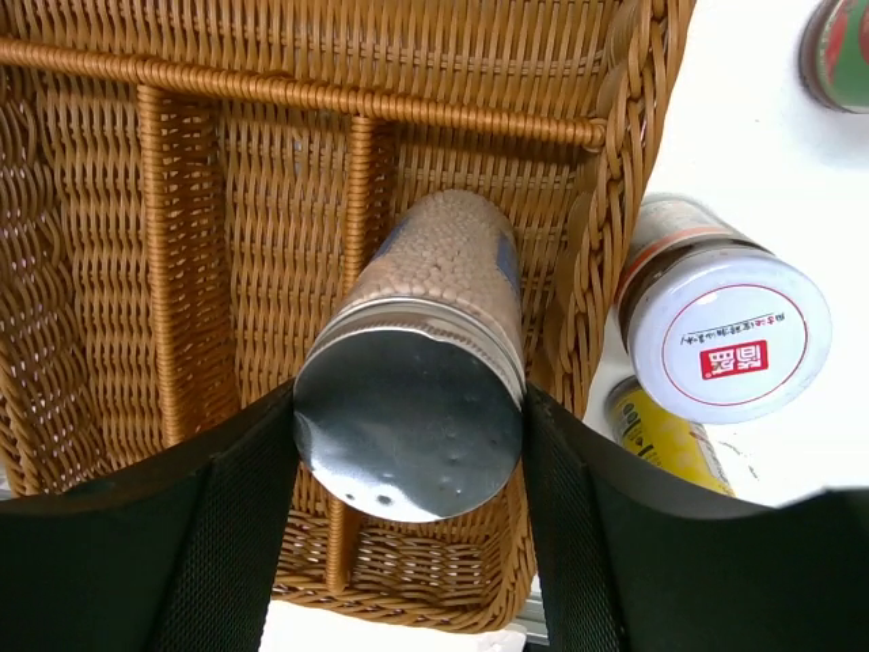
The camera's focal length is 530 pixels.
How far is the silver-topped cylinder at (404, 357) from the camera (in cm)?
12.3
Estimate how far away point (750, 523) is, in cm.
4.3
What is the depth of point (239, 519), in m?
0.097
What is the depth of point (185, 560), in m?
0.076
